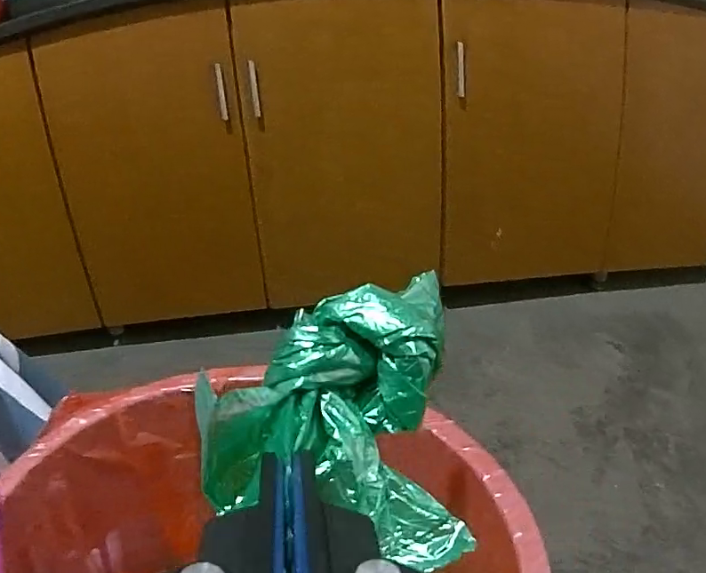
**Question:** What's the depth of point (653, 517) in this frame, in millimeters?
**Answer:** Approximately 735 millimeters

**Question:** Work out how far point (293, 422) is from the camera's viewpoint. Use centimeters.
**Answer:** Approximately 12.9 centimeters

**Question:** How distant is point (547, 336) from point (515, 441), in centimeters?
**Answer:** Approximately 33.6 centimeters

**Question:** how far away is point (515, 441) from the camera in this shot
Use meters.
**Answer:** Approximately 0.907 meters

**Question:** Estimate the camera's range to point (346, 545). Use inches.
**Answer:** Approximately 3.4 inches

